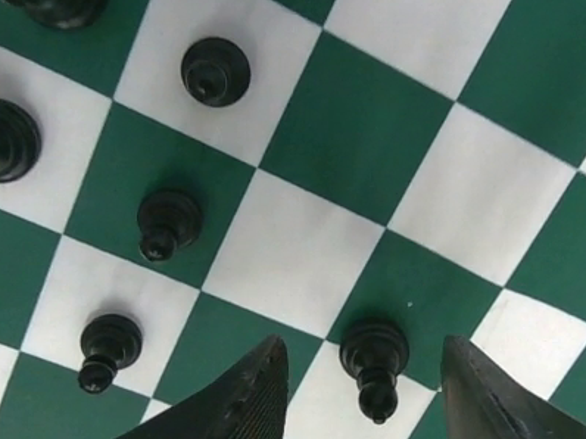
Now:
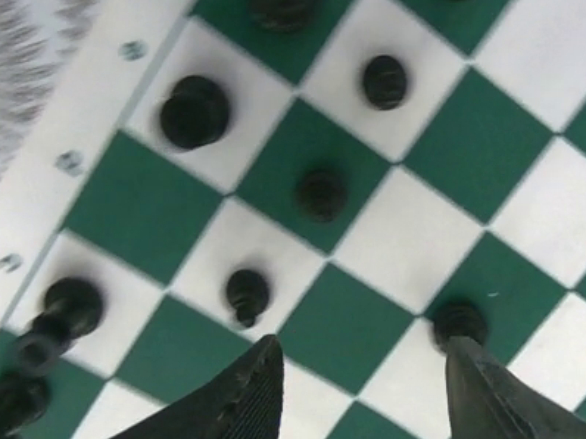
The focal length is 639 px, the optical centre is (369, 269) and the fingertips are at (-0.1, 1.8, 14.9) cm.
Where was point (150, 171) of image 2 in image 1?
out of view
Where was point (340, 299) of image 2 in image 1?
[226, 333]
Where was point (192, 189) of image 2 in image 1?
[17, 233]
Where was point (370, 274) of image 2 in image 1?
[255, 300]
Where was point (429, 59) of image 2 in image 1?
[270, 33]
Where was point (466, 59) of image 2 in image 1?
[318, 25]
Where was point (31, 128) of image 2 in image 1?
out of view
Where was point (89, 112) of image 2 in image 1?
out of view
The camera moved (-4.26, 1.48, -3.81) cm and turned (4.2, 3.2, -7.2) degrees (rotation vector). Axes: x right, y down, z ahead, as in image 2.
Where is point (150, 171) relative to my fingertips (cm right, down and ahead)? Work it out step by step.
Match in image 1: out of view, so can't triangulate
Estimated depth ~ 18.8 cm
Right of the camera = (x - centre x) * depth / focal length = (150 - 369) * 18.8 / 639 = -6.4 cm
Down from the camera = (y - centre y) * depth / focal length = (171 - 269) * 18.8 / 639 = -2.9 cm
From the fingertips = (right, down, depth) - fingertips = (-6.4, -2.9, 18.8) - (-0.1, 1.8, 14.9) = (-6.3, -4.7, 3.9) cm
Is that point where the fingertips would close? no
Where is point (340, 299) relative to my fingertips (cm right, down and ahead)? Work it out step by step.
Match in image 1: (226, 333)
Lens distortion: small
Corrected for the turn = (226, 333) rotated by (-4.2, -3.2, 7.2) degrees = (176, 361)
Parallax in x = 176 - 340 = -164 px
Pixels from centre = 176 - 369 = -193 px
Depth = (focal length * move right - pixels from centre * move ahead) / parallax = (639 * (-4.26) - (-193) * (-3.81)) / (-164) = (-2722.14 - 735.33) / (-164) = -3457.47 / (-164) = 21.1 cm
Right of the camera = (x - centre x) * depth / focal length = (340 - 369) * 21.1 / 639 = -1.0 cm
Down from the camera = (y - centre y) * depth / focal length = (299 - 269) * 21.1 / 639 = 1.0 cm
From the fingertips = (right, down, depth) - fingertips = (-1.0, 1.0, 21.1) - (-0.1, 1.8, 14.9) = (-0.9, -0.8, 6.2) cm
Is that point where the fingertips would close? no
